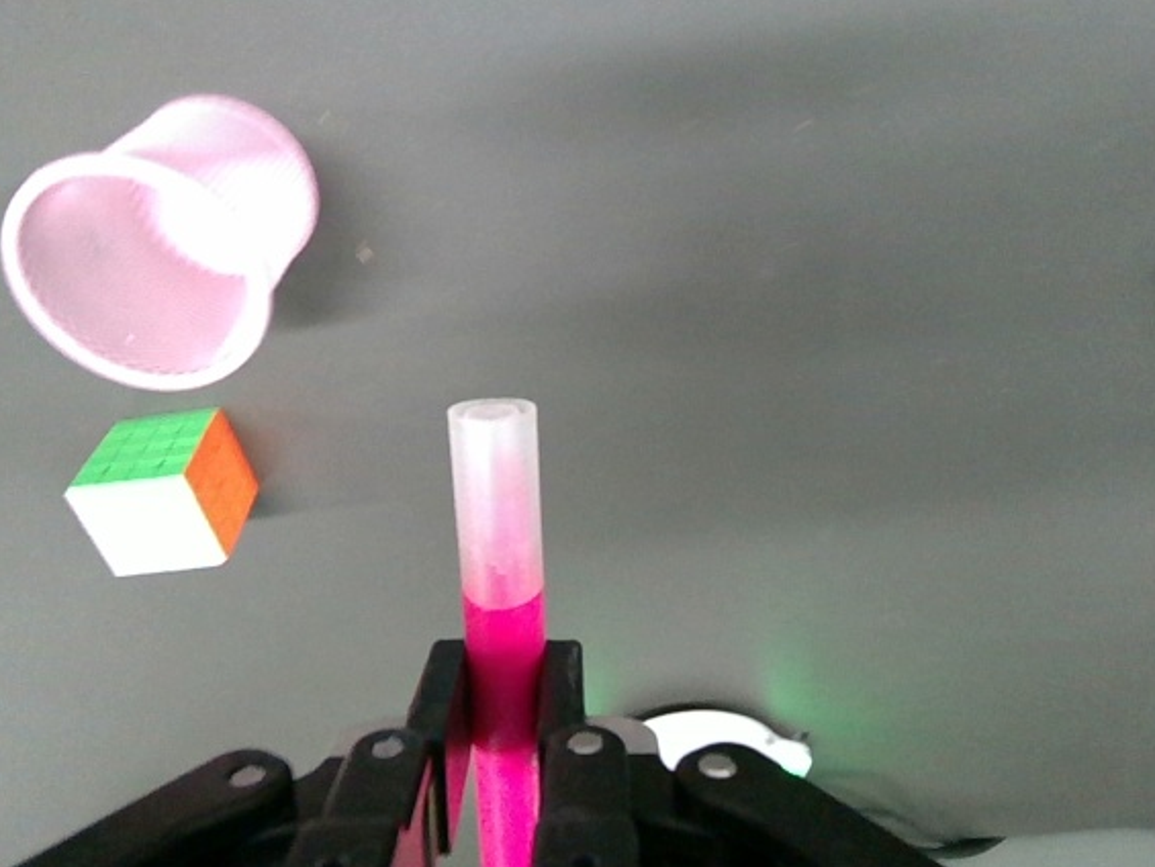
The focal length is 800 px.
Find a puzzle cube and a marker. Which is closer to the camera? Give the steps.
Puzzle cube: at (160, 493), depth ≈ 38.7 cm
Marker: at (497, 608), depth ≈ 13.8 cm
Compare the depths: 13.8 < 38.7
Closer: marker
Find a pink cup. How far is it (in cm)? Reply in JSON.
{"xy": [156, 262], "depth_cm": 35.2}
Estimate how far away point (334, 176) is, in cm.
35.5
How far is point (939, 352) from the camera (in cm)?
41.2
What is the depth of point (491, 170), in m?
0.354
